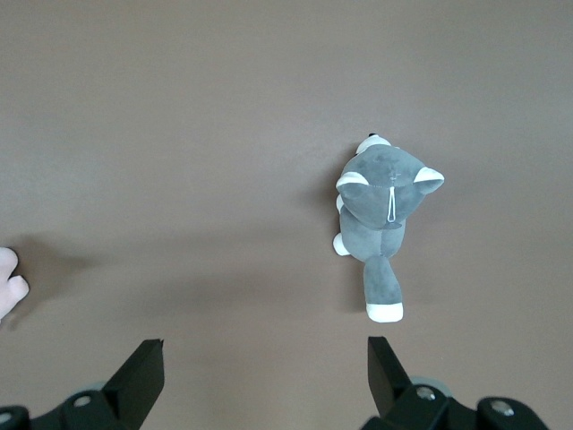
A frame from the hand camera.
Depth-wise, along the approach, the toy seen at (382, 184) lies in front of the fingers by 29.0 cm.
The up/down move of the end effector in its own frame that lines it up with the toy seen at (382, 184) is 6.8 cm up.
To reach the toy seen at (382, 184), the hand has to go right.
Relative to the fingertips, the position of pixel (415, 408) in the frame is lower.
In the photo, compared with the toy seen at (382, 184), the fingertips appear lower.
